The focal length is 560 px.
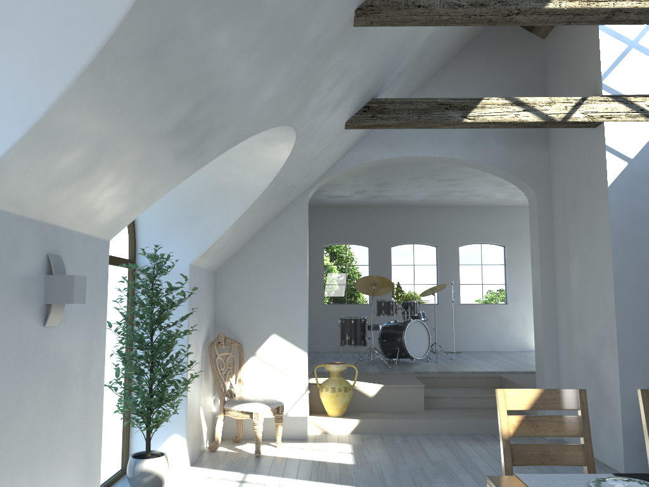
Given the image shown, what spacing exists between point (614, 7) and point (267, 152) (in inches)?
102

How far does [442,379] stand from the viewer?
772cm

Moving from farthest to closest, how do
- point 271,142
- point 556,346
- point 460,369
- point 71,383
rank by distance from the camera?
point 460,369 → point 556,346 → point 271,142 → point 71,383

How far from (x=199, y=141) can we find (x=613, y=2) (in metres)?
2.44

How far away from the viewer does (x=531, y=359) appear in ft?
31.4

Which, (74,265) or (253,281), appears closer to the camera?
(74,265)

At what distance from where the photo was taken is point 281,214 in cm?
632

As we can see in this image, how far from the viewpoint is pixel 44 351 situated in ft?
8.16

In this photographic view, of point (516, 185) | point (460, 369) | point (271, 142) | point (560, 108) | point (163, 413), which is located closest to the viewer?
point (163, 413)

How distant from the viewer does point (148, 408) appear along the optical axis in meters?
4.32

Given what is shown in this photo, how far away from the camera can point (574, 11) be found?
3186mm

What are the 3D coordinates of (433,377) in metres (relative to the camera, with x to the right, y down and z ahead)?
(1.50, 1.84, 7.72)

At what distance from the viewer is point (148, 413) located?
13.7 ft

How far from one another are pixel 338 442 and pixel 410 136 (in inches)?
136

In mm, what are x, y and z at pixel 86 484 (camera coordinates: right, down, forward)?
(-1232, 1245, 2909)

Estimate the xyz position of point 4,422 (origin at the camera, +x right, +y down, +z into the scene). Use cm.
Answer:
(-124, 69, 218)

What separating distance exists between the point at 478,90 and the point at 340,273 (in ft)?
18.9

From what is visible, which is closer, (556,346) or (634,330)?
(634,330)

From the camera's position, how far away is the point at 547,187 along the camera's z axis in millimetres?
6332

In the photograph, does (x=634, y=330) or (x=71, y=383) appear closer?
(x=71, y=383)

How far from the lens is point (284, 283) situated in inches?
246

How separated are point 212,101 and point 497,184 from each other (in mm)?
7525

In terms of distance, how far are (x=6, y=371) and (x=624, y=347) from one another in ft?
15.5
